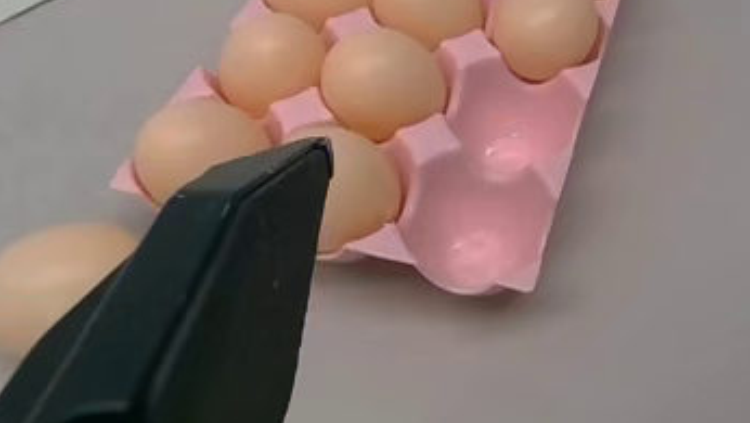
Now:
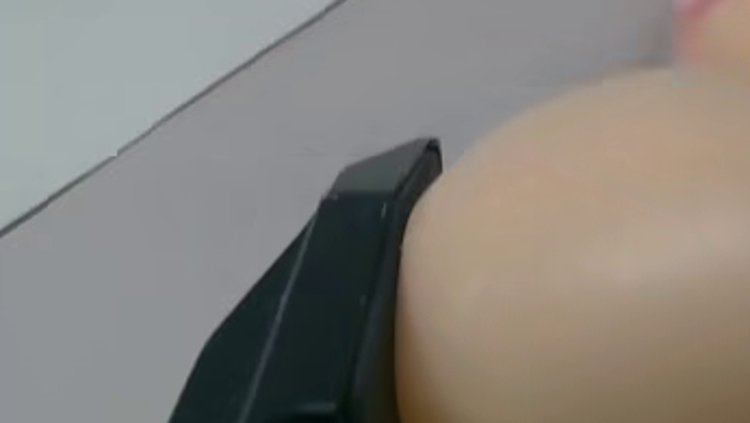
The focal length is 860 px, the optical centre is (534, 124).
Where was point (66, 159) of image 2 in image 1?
out of view
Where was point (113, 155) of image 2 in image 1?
out of view
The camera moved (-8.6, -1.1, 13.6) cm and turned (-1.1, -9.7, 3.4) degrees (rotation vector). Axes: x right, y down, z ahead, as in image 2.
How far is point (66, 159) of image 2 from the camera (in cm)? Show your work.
Match in image 1: out of view, so can't triangulate
Depth by eye ~ 21.4 cm
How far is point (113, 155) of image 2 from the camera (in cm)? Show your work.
Match in image 1: out of view, so can't triangulate
Depth by eye ~ 21.3 cm
